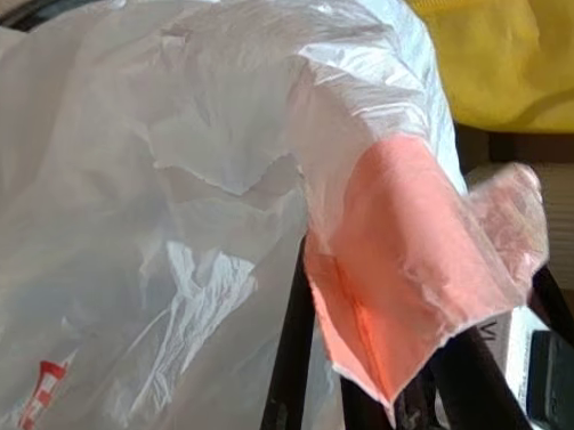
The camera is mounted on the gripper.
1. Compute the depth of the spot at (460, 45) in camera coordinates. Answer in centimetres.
77 centimetres
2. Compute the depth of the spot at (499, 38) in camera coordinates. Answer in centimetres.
75 centimetres
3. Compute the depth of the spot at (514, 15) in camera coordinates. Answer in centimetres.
73 centimetres
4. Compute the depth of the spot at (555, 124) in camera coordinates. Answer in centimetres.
76 centimetres
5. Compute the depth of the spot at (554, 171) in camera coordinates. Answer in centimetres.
84 centimetres
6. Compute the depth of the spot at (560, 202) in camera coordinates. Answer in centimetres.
82 centimetres
